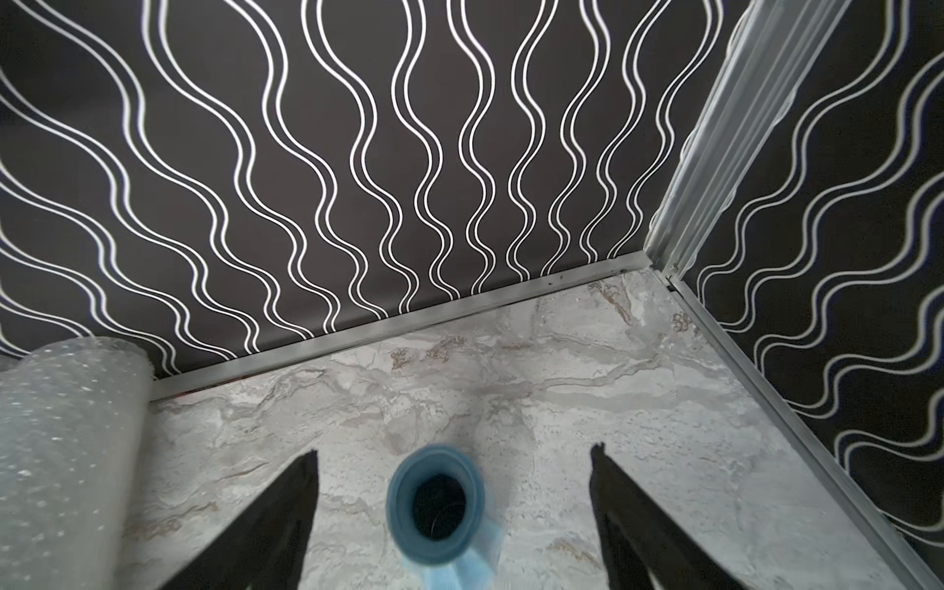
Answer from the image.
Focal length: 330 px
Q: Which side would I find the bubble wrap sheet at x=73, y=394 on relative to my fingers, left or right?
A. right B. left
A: B.
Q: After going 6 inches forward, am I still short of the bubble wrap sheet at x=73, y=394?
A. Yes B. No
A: B.
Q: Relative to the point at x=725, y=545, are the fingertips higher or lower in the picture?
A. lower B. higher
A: B.
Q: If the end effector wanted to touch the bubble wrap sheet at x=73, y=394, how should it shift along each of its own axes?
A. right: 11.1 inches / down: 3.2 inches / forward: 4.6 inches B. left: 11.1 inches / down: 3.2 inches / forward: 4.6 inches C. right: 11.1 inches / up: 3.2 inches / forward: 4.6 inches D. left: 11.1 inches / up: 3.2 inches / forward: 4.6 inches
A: B.
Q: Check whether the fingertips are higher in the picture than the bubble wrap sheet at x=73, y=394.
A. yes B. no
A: B.
